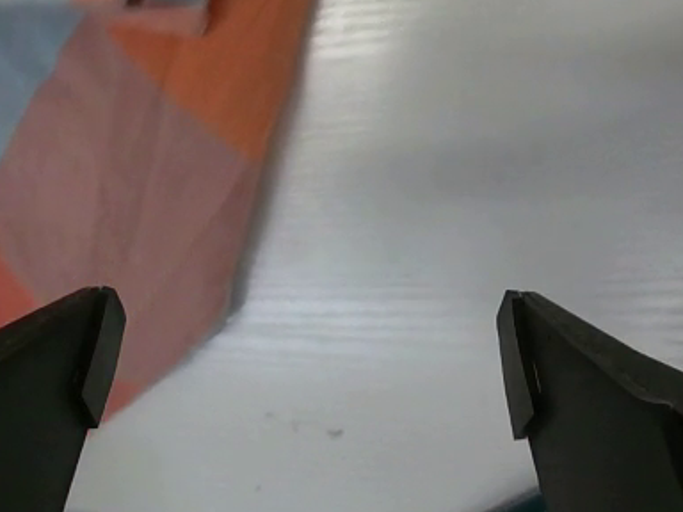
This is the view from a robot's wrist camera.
Tell me which of the spot at (319, 480) and the spot at (287, 11) sits nearer to the lens. Tell me briefly. Answer: That's the spot at (287, 11).
Tell me which of the spot at (667, 267) and the spot at (239, 299) sits nearer to the lens. Tell me briefly. Answer: That's the spot at (667, 267).
Tell me which of the spot at (429, 216) and the spot at (609, 54) sits nearer to the lens. Tell me briefly. Answer: That's the spot at (609, 54).
How far does the spot at (134, 500) lie from the point of view of this shot, in inches? Tell me briefly. Answer: It's about 12.4 inches away.
How much is the distance from the spot at (319, 480) to the spot at (609, 54), in inches? Tell me briefly. Answer: ~7.6 inches
